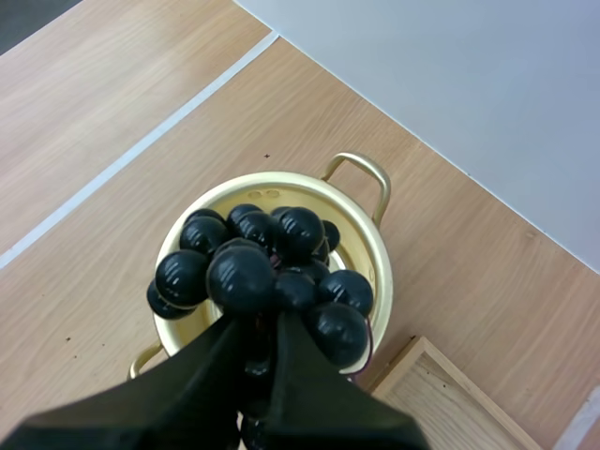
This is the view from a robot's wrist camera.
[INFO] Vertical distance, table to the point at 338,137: 0.0 cm.
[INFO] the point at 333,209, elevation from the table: 6.7 cm.
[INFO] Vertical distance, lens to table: 31.9 cm.
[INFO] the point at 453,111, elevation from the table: 5.9 cm.
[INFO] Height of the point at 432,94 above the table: 6.1 cm.
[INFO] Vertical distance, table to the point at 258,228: 19.1 cm.
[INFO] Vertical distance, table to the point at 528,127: 9.0 cm.
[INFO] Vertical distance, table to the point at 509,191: 1.8 cm.
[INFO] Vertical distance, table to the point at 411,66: 7.3 cm.
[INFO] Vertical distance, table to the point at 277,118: 0.0 cm.
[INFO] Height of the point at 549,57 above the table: 14.4 cm.
